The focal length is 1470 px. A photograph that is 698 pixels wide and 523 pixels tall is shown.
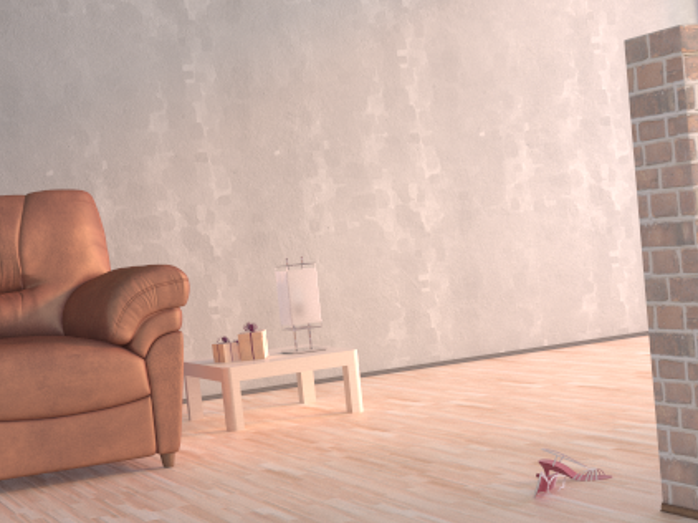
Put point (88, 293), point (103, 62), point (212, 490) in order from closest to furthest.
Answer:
point (212, 490) → point (88, 293) → point (103, 62)

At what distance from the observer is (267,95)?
667 centimetres

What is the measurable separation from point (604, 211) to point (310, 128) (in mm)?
1606

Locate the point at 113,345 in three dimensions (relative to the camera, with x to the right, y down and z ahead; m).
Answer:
(-0.75, 0.27, 4.63)

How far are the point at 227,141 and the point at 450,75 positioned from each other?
1167mm

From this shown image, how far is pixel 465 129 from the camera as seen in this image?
7.08 m

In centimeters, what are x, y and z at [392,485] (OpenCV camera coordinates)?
(12, 61, 399)

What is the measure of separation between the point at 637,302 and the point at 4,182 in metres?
3.21

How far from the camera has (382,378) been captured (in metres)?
6.71

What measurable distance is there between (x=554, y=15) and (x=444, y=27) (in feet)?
1.98

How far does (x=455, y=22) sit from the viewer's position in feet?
23.2

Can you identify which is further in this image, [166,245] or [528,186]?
[528,186]

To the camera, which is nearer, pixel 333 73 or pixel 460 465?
pixel 460 465

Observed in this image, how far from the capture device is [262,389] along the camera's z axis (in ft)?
21.8

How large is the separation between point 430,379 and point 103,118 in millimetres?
1827

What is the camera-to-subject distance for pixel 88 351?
4.56 meters

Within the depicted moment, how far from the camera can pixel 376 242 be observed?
22.6ft

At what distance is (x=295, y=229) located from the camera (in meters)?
6.72

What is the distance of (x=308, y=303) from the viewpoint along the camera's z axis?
5710mm

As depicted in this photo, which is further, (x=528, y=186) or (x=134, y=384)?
(x=528, y=186)

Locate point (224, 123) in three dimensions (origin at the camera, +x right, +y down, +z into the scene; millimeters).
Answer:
(-561, -615, 6593)

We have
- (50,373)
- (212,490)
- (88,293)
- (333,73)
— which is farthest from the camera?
(333,73)

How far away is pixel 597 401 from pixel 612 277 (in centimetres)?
223
